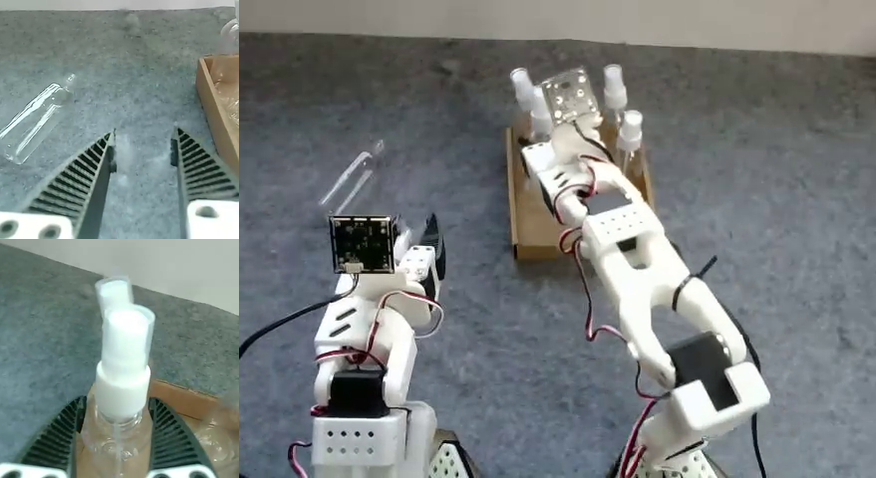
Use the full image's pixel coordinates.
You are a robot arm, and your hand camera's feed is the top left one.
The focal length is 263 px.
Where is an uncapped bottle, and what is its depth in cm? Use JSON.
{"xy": [34, 124], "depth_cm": 28.9}
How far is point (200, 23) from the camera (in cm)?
41.3
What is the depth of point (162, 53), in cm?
36.6
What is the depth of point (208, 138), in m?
0.27
